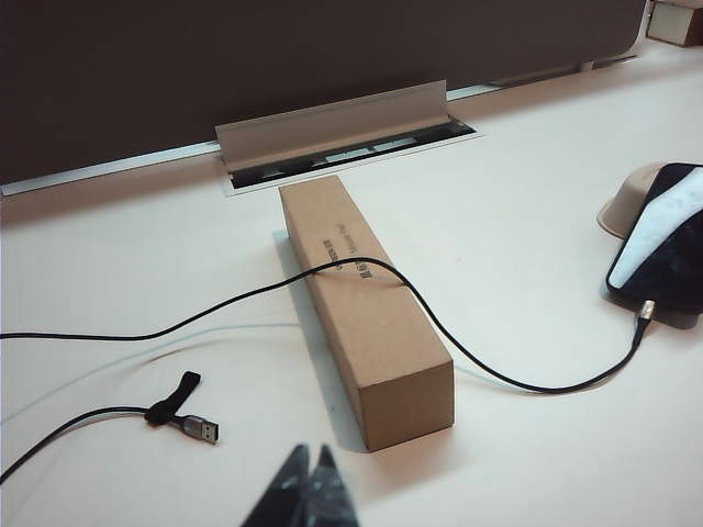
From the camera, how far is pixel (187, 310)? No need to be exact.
~49 cm
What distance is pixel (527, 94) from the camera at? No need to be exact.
~88 cm
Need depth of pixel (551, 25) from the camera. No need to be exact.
~86 cm
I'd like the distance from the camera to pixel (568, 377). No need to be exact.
~39 cm
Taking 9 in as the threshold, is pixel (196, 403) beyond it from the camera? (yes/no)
yes
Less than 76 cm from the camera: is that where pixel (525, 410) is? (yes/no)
yes
